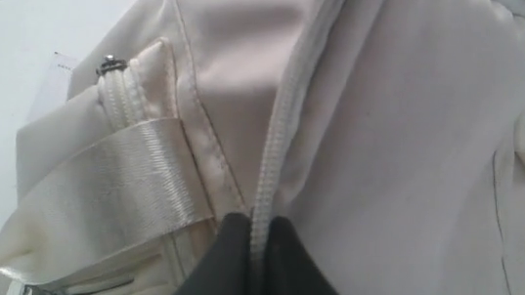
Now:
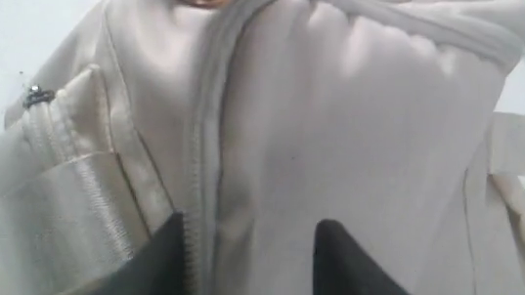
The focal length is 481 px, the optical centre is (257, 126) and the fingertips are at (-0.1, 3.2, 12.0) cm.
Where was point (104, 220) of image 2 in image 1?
[168, 180]
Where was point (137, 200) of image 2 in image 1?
[197, 165]
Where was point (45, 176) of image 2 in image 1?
[116, 136]
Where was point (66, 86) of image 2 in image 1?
[138, 56]
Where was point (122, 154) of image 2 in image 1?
[185, 121]
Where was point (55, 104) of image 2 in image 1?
[128, 71]
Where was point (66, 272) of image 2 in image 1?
[131, 227]
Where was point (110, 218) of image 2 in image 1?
[174, 178]
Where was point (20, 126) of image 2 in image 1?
[94, 91]
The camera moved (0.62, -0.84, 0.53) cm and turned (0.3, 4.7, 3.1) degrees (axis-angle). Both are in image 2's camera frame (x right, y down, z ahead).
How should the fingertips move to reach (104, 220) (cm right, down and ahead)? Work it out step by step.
Same point in image 1: (168, 180)
Lens distortion: small
Without the rotation = (168, 180) rotated by (-0.3, -4.7, -3.1) degrees = (130, 189)
Shift in y = 189 − 220 = -31 px
Pixels from centre = 189 − 126 = 63 px
Depth = (focal length × move down − pixels from centre × move ahead) ÷ shift = (481 × (-0.84) − 63 × 0.53) ÷ (-31) = (-404.04 − 33.39) ÷ (-31) = -437.43 ÷ (-31) = 14.1 cm
Right of the camera = (x − centre x) × depth ÷ focal length = (104 − 257) × 14.1 ÷ 481 = -4.5 cm
Down from the camera = (y − centre y) × depth ÷ focal length = (220 − 126) × 14.1 ÷ 481 = 2.8 cm
From the fingertips = (right, down, depth) − fingertips = (-4.5, 2.8, 14.1) − (-0.1, 3.2, 12.0) = (-4.4, -0.4, 2.1) cm
Would the fingertips close on that exact spot? no
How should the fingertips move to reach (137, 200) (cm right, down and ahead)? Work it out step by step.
Same point in image 1: (197, 165)
Lens distortion: small
Without the rotation = (197, 165) rotated by (-0.3, -4.7, -3.1) degrees = (159, 172)
Shift in y = 172 − 200 = -28 px
Pixels from centre = 172 − 126 = 46 px
Depth = (focal length × move down − pixels from centre × move ahead) ÷ shift = (481 × (-0.84) − 46 × 0.53) ÷ (-28) = (-404.04 − 24.38) ÷ (-28) = -428.42 ÷ (-28) = 15.3 cm
Right of the camera = (x − centre x) × depth ÷ focal length = (137 − 257) × 15.3 ÷ 481 = -3.8 cm
Down from the camera = (y − centre y) × depth ÷ focal length = (200 − 126) × 15.3 ÷ 481 = 2.4 cm
From the fingertips = (right, down, depth) − fingertips = (-3.8, 2.4, 15.3) − (-0.1, 3.2, 12.0) = (-3.7, -0.8, 3.3) cm
Would the fingertips close on that exact spot? no
